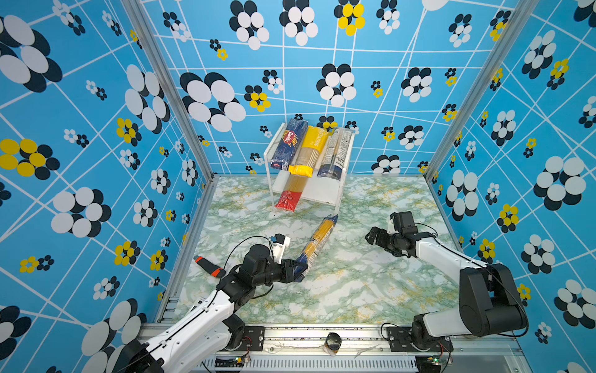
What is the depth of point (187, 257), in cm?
95.9
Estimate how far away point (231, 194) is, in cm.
115.3
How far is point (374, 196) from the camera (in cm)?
113.7
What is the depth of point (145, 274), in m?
0.78
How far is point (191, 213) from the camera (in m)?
1.10
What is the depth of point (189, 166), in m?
1.07
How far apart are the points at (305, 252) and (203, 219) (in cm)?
56.8
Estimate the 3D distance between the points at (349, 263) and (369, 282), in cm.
10.0
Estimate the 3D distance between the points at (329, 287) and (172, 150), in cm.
83.5
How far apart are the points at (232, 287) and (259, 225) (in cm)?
45.5
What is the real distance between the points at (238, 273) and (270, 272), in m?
0.09
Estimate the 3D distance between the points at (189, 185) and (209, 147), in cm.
20.8
